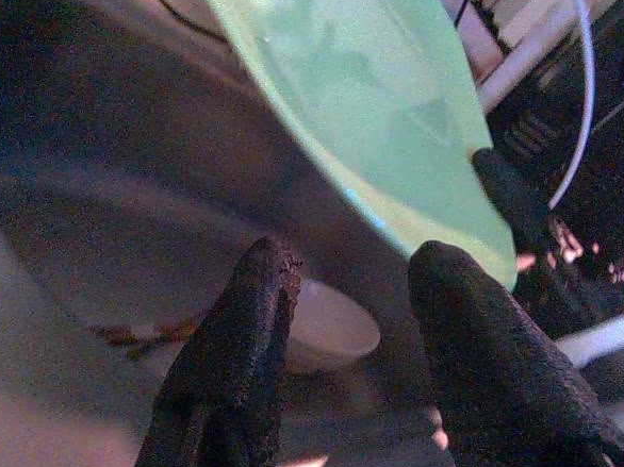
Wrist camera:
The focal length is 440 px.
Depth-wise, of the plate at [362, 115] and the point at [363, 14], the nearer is the plate at [362, 115].
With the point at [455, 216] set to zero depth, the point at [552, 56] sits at 35.2 centimeters.
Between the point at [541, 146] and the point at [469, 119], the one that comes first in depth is the point at [469, 119].
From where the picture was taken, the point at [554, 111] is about 54.2 centimeters away.
